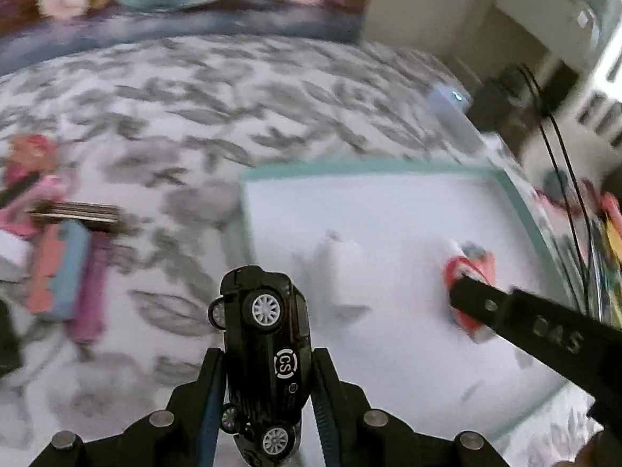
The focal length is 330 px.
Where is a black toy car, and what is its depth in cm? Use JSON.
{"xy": [260, 313], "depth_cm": 10.2}
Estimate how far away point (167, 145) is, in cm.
27.3
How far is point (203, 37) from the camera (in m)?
0.376
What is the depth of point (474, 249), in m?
0.237
